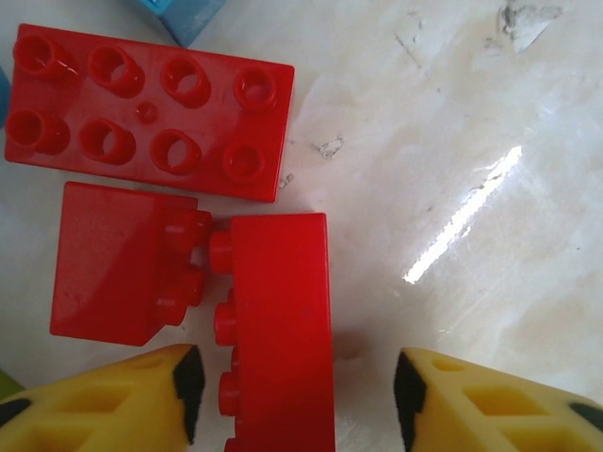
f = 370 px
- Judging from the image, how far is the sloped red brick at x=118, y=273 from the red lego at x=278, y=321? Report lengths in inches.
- ~1.3 inches.
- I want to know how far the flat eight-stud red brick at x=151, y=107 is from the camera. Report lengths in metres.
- ~0.086 metres.
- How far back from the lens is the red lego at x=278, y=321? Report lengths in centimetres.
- ~7.7 centimetres.
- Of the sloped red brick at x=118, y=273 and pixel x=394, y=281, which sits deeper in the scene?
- Pixel x=394, y=281.
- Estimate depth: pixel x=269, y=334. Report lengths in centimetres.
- ~7.7 centimetres.
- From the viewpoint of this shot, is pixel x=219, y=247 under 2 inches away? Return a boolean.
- False
